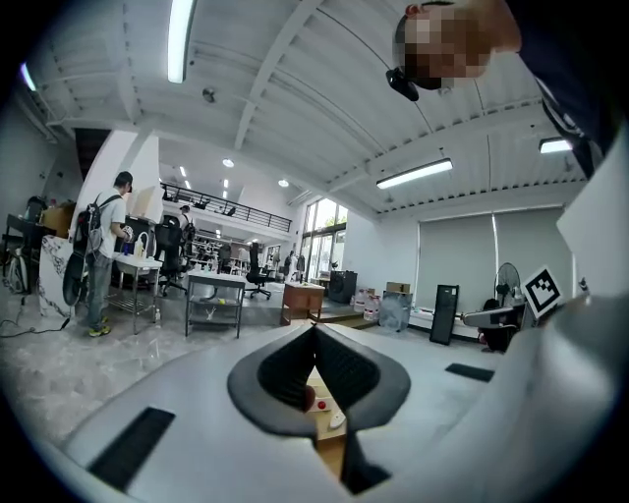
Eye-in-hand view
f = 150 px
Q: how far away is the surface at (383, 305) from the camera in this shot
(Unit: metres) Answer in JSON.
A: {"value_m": 3.00}
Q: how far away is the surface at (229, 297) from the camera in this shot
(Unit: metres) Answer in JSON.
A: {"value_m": 2.29}
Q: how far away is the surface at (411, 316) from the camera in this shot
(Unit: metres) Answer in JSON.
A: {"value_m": 2.89}
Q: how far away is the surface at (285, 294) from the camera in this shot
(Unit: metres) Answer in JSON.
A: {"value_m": 2.45}
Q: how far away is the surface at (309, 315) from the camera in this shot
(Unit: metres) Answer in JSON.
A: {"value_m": 2.75}
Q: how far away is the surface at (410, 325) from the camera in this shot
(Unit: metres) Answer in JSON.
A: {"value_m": 2.85}
